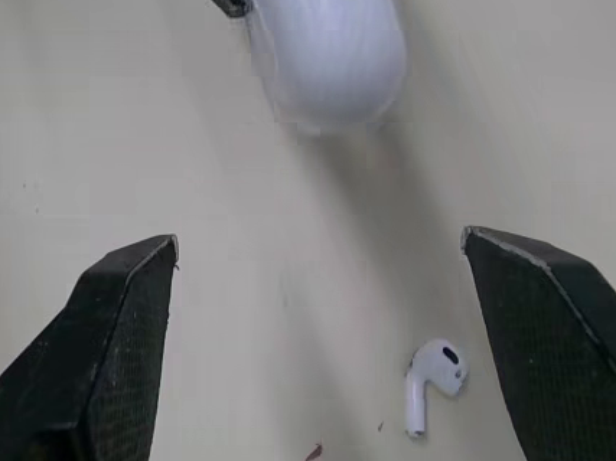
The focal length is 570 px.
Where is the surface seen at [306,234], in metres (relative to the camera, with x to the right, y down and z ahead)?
(-0.001, 0.001, 0.208)

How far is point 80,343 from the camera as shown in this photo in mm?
65

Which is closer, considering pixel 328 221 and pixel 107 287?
pixel 107 287

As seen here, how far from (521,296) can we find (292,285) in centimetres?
12.3

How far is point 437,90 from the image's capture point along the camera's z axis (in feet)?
0.742

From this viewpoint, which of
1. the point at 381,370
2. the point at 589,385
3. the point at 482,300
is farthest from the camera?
the point at 381,370

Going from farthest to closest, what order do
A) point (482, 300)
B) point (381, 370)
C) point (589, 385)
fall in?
point (381, 370)
point (482, 300)
point (589, 385)

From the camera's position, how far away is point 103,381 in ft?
0.208

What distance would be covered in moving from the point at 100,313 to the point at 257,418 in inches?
5.02

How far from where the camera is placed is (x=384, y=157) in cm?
21.8

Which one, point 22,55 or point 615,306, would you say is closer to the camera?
point 615,306

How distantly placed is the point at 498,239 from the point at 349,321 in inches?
4.27

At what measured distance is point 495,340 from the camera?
0.094 meters

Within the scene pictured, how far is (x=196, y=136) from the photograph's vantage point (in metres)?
0.220

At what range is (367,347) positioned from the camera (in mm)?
194

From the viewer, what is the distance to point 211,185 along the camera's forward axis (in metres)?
0.214

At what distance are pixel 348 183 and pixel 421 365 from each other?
0.070m

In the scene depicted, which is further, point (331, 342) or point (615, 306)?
point (331, 342)

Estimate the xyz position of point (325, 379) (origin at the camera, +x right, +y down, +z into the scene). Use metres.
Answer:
(0.005, 0.049, 0.191)

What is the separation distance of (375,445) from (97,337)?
0.453 ft

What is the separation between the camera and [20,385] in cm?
6.1

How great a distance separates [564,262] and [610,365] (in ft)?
0.059

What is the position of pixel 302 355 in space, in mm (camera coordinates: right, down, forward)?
(-2, 42, 194)
